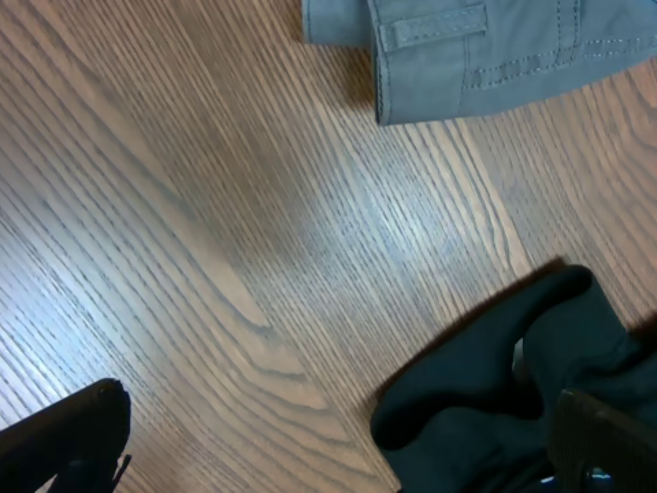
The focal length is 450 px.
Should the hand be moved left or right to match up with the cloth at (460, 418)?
To grasp the cloth at (460, 418), the jaws have to slide right.
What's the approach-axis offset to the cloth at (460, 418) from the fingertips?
The along-axis distance from the fingertips to the cloth at (460, 418) works out to 0.135 m.
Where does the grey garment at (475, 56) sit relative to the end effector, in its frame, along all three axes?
Relative to the jaws and in their own frame, the grey garment is 0.057 m to the right, 0.062 m up and 0.136 m forward.
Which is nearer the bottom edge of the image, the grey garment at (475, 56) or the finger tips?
The finger tips are closer to the bottom edge than the grey garment at (475, 56).
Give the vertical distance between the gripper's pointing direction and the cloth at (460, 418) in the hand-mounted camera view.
Relative to where the jaws point in the wrist view, the cloth at (460, 418) is 0.149 m down.
